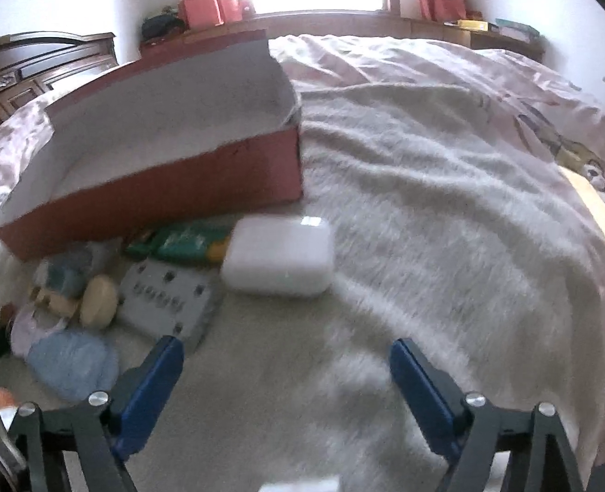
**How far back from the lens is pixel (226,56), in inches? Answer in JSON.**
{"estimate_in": 8.7}

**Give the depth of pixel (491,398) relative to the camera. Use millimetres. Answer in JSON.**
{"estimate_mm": 97}

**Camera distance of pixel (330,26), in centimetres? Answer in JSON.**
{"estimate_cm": 177.6}

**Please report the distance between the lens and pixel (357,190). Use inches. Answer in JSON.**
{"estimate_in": 7.4}

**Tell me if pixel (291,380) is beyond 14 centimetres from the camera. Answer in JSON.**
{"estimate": false}

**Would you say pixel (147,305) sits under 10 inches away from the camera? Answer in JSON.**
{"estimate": true}

